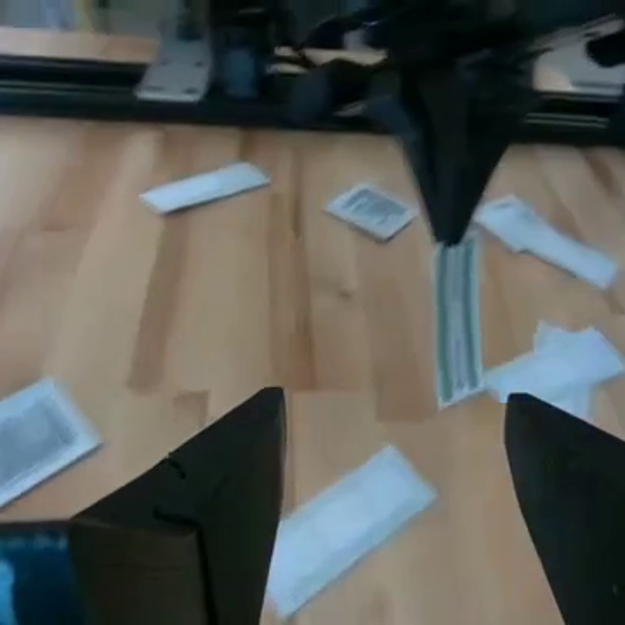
### If a spotlight sweeping sideways lit the white strip packet near 348,511 first and then the greenish-white strip near 455,322, which way was it moving, left or right?
right

### Trimming the image upward from its lower edge, which of the white strip packet near 348,511 or the greenish-white strip near 455,322 is the last to be trimmed off?
the greenish-white strip

### In a pixel editor, which arrow, right or left, would you hold to drag a marker placed on the white strip packet near 348,511 over to the greenish-white strip near 455,322?
right

### In pixel coordinates where y counts downward from the top row, which of the greenish-white strip near 455,322 or the white strip packet near 348,511 has the larger y value?
the white strip packet

